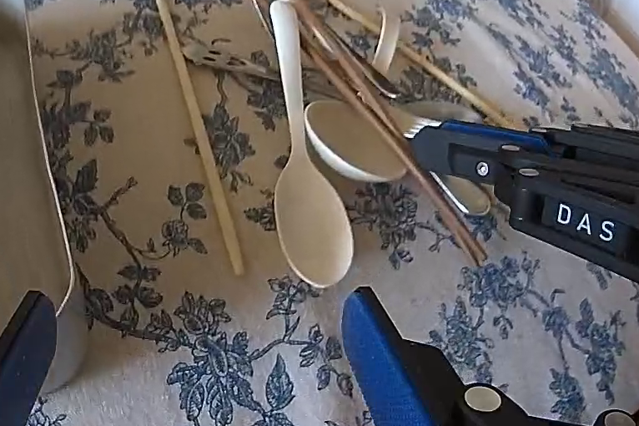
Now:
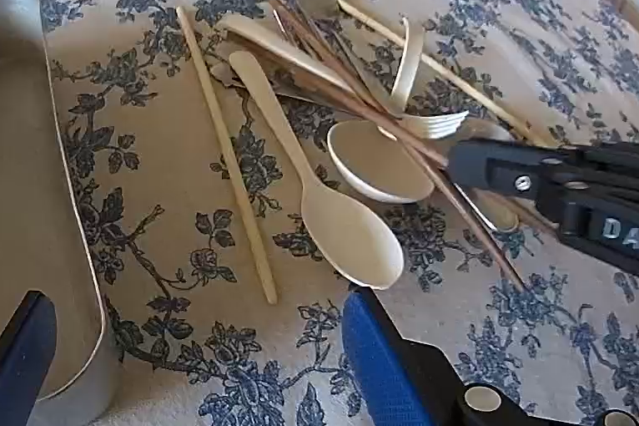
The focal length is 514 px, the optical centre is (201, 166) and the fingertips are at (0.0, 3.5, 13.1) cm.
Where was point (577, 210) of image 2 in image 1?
[529, 197]
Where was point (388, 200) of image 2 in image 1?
[363, 178]
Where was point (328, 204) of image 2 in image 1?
[301, 181]
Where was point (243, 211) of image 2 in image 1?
[212, 185]
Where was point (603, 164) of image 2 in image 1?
[572, 148]
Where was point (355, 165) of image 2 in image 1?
[332, 144]
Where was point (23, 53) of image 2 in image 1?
[5, 29]
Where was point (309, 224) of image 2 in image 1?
[279, 200]
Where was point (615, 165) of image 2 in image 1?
[583, 150]
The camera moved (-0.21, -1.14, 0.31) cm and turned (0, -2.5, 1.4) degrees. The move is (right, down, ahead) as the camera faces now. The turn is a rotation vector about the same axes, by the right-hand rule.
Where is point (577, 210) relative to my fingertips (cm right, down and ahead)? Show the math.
Match in image 1: (529, 197)
Lens distortion: too large to triangulate
Depth by eye ≈ 12.2 cm
Right of the camera ≈ 11.2 cm
Down from the camera ≈ 1.3 cm
From the fingertips = (right, down, depth) − fingertips = (11.2, 1.3, 12.2) − (0.0, 3.5, 13.1) = (11.2, -2.2, -0.9) cm
Between the fingers? no
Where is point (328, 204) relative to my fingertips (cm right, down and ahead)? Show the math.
Match in image 1: (301, 181)
Lens distortion: small
Without the rotation = (301, 181) rotated by (0, 2.5, -1.4) degrees = (325, 178)
Shift in y = 178 − 204 = -26 px
Pixels from centre = 178 − 166 = 12 px
Depth = (focal length × move down − pixels from centre × move ahead) ÷ shift = (514 × (-1.14) − 12 × 0.31) ÷ (-26) = (-585.96 − 3.72) ÷ (-26) = -589.68 ÷ (-26) = 22.7 cm
Right of the camera = (x − centre x) × depth ÷ focal length = (328 − 201) × 22.7 ÷ 514 = 5.6 cm
Down from the camera = (y − centre y) × depth ÷ focal length = (204 − 166) × 22.7 ÷ 514 = 1.7 cm
From the fingertips = (right, down, depth) − fingertips = (5.6, 1.7, 22.7) − (0.0, 3.5, 13.1) = (5.6, -1.8, 9.6) cm
Between the fingers? no
